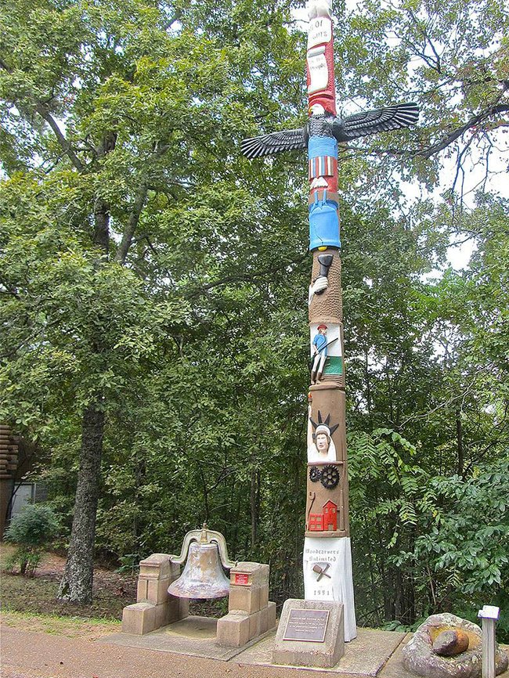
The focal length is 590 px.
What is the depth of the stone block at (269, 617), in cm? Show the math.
Opposite edges: (269, 601), (269, 631)
Actual span ≈ 31.7 cm
Apparent span = 631 − 601 = 30 px
Distance from the camera = focal length × actual span ÷ apparent span = 590 × 31.7 ÷ 30 = 623.4 cm
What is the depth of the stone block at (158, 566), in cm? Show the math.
Opposite edges: (139, 571), (178, 571)
Actual span ≈ 43.0 cm
Apparent span = 178 − 139 = 39 px
Distance from the camera = focal length × actual span ÷ apparent span = 590 × 43.0 ÷ 39 = 650.5 cm
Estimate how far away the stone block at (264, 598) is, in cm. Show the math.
Opposite edges: (264, 585), (263, 608)
Actual span ≈ 24.1 cm
Apparent span = √((264 − 263)² + (608 − 585)²) = 23 px
Distance from the camera = focal length × actual span ÷ apparent span = 590 × 24.1 ÷ 23 = 618.2 cm
